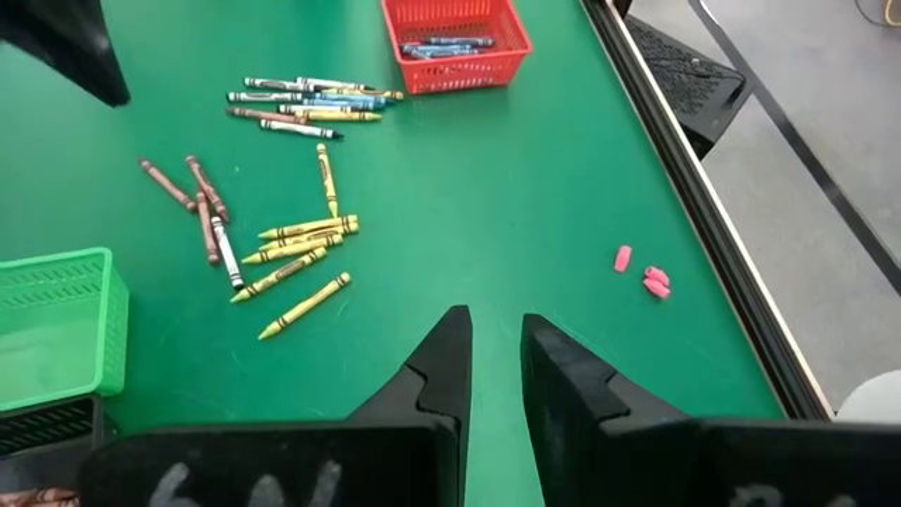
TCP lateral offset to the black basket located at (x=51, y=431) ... 299 mm to the left
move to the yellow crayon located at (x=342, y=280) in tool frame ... 115 mm to the left; 118 mm down; 277 mm forward
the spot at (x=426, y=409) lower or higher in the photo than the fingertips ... lower
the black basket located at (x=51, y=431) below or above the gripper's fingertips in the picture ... below
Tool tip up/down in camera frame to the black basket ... down
